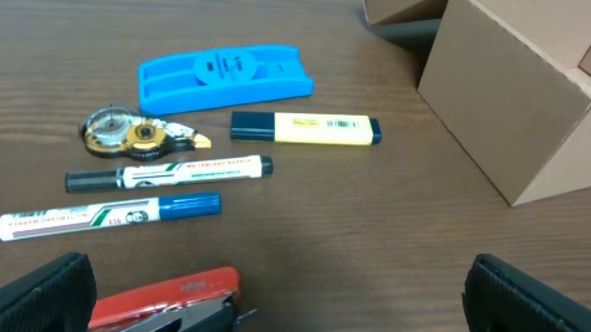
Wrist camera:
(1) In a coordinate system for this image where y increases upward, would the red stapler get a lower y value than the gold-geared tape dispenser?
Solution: yes
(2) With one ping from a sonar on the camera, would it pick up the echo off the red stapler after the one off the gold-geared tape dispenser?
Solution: no
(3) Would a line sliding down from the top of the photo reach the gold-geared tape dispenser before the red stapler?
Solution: yes
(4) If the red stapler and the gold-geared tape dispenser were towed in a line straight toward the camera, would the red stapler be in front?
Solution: yes
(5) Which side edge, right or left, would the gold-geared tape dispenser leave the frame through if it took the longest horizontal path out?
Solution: right
